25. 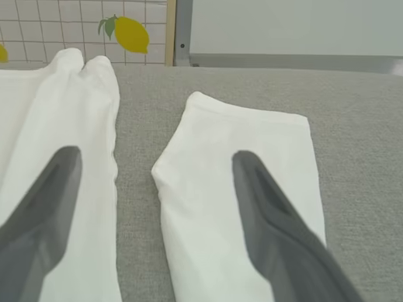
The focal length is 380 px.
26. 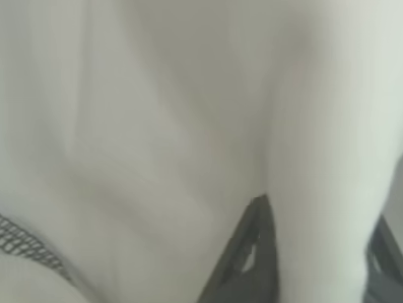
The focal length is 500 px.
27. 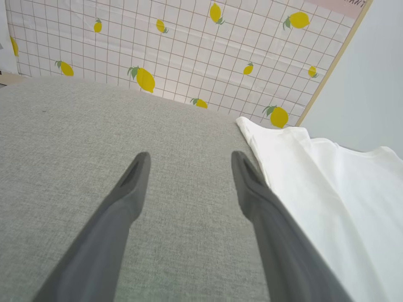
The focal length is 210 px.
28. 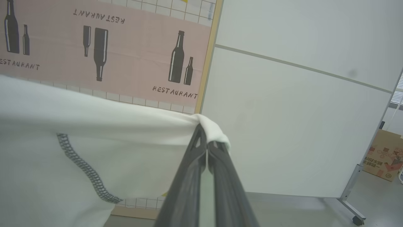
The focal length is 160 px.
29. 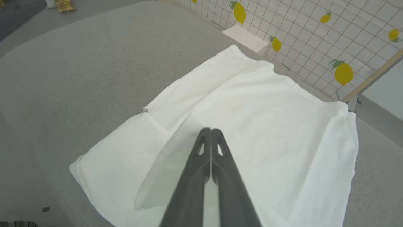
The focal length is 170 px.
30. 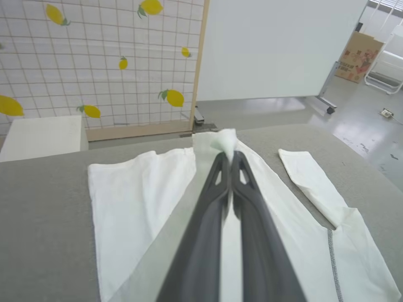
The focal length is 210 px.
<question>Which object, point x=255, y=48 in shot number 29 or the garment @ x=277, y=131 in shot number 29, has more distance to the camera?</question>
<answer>Point x=255, y=48 in shot number 29.</answer>
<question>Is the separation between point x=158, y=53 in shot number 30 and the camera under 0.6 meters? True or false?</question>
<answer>False.</answer>
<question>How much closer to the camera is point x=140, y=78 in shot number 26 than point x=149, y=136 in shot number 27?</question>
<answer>0.105 meters.</answer>
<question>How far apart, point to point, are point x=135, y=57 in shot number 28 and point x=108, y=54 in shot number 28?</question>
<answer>0.096 meters.</answer>
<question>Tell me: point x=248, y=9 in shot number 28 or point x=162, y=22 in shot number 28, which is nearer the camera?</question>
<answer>Point x=162, y=22 in shot number 28.</answer>
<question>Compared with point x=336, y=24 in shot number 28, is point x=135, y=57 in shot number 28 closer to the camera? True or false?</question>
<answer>True.</answer>
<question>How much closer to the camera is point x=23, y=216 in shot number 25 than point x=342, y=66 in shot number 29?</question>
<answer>0.649 meters.</answer>
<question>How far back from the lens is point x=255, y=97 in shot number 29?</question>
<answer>0.343 meters.</answer>
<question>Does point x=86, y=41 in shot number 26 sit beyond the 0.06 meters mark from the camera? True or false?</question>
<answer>True.</answer>
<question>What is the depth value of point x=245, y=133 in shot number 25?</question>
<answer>0.310 meters.</answer>
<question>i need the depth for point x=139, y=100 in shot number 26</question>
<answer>0.131 meters.</answer>
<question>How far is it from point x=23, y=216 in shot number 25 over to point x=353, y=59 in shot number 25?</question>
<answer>1.221 meters.</answer>
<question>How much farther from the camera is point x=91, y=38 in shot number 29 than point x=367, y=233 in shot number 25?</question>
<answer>0.156 meters.</answer>
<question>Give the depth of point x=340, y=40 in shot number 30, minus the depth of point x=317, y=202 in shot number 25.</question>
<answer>0.999 meters.</answer>
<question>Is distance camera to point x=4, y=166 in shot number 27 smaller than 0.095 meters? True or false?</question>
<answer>False.</answer>
